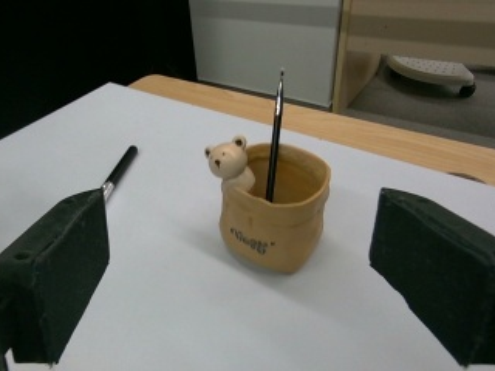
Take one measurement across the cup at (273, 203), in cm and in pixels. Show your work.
Actual size ≈ 9.6 cm
Endpoints: (263, 266), (284, 144)
Size in pixels = √((284 − 263)² + (266 − 144)²) = 124 px
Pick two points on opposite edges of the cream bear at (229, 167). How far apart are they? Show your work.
Actual size ≈ 3.1 cm
Endpoints: (224, 143), (234, 186)
Size in pixels = √((234 − 224)² + (186 − 143)²) = 44 px
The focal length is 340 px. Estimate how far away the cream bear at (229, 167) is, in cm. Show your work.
Distance from the camera = focal length × actual size / size in pixels = 340 × 3.1 / 44 = 24.0 cm
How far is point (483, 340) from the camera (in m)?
0.065
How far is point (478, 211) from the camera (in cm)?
28.8
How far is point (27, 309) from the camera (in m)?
0.064
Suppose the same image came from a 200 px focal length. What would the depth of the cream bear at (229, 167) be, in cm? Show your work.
Distance from the camera = focal length × actual size / size in pixels = 200 × 3.1 / 44 = 14.1 cm
